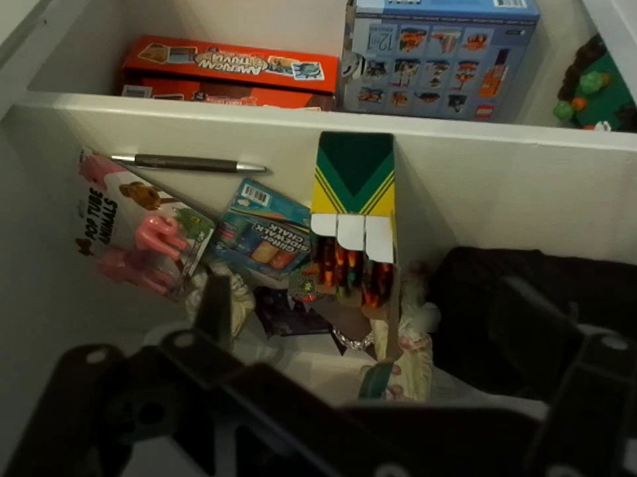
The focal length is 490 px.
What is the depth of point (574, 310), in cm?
42.4
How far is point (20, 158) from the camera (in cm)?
45.4
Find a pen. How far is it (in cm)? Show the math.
Location: (191, 163)
Opposite edges: (110, 158), (267, 168)
Apparent size = √((267 − 110)² + (168 − 158)²) = 157 px
Actual size ≈ 14.0 cm
Depth = focal length × actual size ÷ apparent size = 490 × 14.0 ÷ 157 = 43.7 cm
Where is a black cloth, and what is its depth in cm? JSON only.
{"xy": [479, 305], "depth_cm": 43.8}
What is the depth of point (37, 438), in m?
0.084
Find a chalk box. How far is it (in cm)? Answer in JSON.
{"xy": [265, 236], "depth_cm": 44.9}
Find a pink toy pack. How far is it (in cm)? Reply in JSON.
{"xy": [139, 226], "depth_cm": 48.2}
